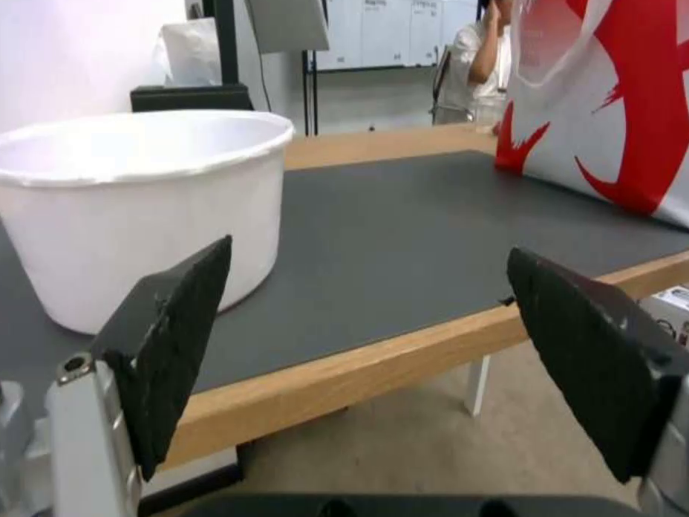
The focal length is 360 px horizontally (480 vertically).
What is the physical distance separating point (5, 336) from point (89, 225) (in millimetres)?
119

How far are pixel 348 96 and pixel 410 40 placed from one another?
0.64 metres

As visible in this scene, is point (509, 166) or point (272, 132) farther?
point (509, 166)

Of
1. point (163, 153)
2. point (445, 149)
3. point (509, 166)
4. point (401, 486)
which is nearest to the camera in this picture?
point (163, 153)

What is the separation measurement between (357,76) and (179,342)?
10.910ft

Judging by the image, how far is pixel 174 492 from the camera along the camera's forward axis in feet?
3.36

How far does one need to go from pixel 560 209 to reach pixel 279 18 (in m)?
1.74

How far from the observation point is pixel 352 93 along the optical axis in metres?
3.21

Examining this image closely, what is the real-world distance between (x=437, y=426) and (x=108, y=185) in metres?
1.25

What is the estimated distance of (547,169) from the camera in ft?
1.75

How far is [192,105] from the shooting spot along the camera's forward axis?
0.66 m

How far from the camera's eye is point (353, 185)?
1.809 ft

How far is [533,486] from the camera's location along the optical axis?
1109mm

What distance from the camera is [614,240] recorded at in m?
0.41

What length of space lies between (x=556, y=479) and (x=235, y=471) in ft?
3.28

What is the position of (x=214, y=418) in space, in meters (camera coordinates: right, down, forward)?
(-0.083, 0.077, 0.230)

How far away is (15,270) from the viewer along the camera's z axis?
341mm

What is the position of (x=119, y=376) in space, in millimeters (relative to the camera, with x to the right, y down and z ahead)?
(-49, 19, 77)

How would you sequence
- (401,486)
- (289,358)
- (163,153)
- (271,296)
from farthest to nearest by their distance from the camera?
(401,486) > (163,153) > (271,296) > (289,358)

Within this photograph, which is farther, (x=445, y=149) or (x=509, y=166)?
(x=445, y=149)

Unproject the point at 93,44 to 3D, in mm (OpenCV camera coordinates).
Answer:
(-482, -310, 682)

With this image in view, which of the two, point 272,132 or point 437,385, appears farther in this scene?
point 437,385

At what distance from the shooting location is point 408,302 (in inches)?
12.37
